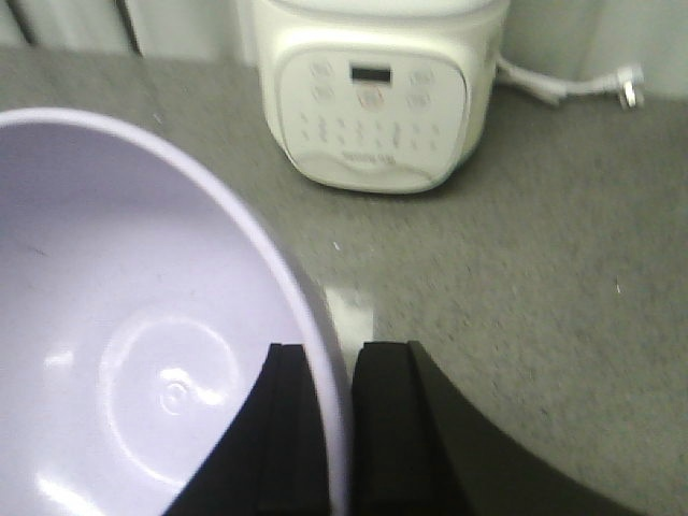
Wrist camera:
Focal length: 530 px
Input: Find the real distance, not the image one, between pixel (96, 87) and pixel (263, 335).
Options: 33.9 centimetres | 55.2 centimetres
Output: 55.2 centimetres
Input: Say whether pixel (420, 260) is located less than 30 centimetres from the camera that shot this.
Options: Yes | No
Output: No
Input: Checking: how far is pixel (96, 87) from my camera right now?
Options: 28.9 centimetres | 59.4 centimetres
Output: 59.4 centimetres
